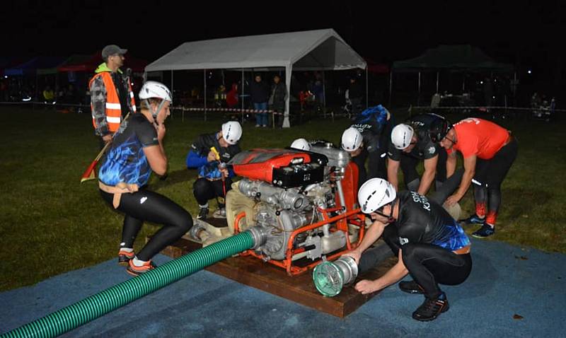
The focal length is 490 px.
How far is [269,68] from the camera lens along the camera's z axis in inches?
825

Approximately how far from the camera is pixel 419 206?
380cm

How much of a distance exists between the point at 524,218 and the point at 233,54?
14.1 m

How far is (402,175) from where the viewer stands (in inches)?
362

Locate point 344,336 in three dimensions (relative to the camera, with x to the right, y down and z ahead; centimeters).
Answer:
(45, 121, 356)

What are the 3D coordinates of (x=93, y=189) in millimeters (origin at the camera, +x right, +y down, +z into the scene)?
(-3169, 336, 8219)

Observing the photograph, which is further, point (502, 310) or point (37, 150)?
point (37, 150)

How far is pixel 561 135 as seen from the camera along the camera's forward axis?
15.6m

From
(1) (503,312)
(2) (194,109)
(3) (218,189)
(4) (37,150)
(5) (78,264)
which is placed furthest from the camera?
(2) (194,109)

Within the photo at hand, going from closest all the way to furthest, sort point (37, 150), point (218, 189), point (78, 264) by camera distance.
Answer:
point (78, 264), point (218, 189), point (37, 150)

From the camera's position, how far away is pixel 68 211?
6.95 metres

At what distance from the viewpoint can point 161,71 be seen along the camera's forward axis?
23203 millimetres

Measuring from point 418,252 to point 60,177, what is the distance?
7.46 metres

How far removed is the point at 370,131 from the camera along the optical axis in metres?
6.43

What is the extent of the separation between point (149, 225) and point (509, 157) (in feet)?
14.8

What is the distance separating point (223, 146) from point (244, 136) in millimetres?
9227

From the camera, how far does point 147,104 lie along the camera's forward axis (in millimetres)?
4102

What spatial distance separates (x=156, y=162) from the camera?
13.0 feet

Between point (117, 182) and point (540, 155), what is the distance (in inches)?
422

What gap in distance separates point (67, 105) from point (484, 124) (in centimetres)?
2521

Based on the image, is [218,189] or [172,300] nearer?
[172,300]

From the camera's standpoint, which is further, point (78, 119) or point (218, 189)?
point (78, 119)

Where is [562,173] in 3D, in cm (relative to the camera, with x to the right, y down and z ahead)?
(544, 9, 961)
